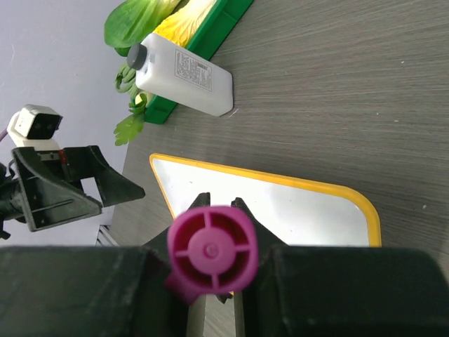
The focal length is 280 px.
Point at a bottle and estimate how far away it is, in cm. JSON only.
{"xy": [170, 73], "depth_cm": 39.1}
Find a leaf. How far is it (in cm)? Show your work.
Position in the image: (127, 130)
Opposite edges: (116, 138), (144, 118)
Size in pixels = sqrt((144 - 116)**2 + (138 - 118)**2) = 34 px
Actual size ~ 7.3 cm
Distance = focal length * actual size / size in pixels = 280 * 7.3 / 34 = 60.1 cm
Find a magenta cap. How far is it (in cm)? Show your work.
Position in the image: (211, 240)
Opposite edges: (211, 206), (211, 293)
Size in pixels = 293 - 206 = 87 px
Actual size ~ 1.7 cm
Distance = focal length * actual size / size in pixels = 280 * 1.7 / 87 = 5.5 cm
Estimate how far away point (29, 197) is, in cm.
31.5
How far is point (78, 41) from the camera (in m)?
0.703
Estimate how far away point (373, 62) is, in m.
0.311
